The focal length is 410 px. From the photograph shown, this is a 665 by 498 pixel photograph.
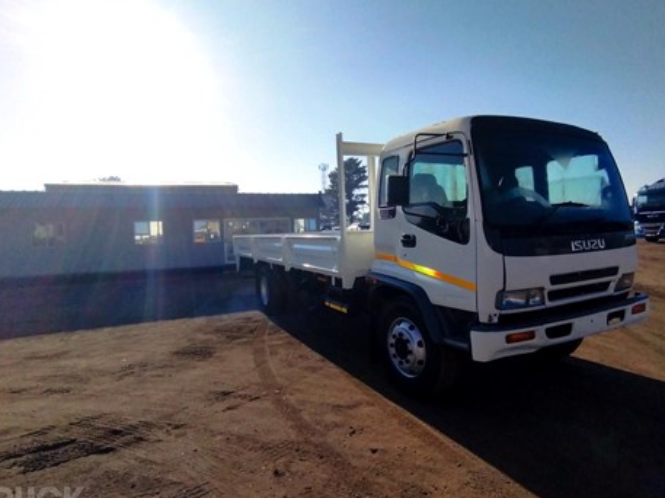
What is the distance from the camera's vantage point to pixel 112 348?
24.4 feet

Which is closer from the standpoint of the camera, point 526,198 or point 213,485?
point 213,485

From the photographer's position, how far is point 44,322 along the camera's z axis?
1010 cm

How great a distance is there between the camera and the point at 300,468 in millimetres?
3304

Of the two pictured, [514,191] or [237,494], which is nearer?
[237,494]

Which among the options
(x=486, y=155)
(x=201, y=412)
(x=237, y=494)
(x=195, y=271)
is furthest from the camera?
(x=195, y=271)

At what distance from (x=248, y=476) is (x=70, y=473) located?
4.81ft

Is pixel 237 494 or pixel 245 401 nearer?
pixel 237 494

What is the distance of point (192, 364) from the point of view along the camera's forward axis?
6.19m

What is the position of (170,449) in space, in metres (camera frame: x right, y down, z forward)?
(-1.41, 1.76, 3.77)

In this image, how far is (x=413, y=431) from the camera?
3.76m

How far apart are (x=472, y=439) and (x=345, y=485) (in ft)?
4.09

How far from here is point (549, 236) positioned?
3601mm

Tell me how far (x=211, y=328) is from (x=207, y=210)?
40.0 ft

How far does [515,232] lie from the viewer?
3553 mm

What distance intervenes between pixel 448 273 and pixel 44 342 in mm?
7887

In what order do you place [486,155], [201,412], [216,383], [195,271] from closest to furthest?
[486,155], [201,412], [216,383], [195,271]

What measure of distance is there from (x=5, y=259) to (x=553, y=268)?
67.2 ft

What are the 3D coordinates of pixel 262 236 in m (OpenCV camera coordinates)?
(-1.59, -0.29, 9.82)

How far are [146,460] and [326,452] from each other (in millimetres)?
1510

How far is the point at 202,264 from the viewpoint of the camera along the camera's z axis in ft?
65.5

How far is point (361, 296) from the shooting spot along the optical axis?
225 inches

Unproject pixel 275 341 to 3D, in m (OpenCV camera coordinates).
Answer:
(-0.94, 1.57, 7.16)
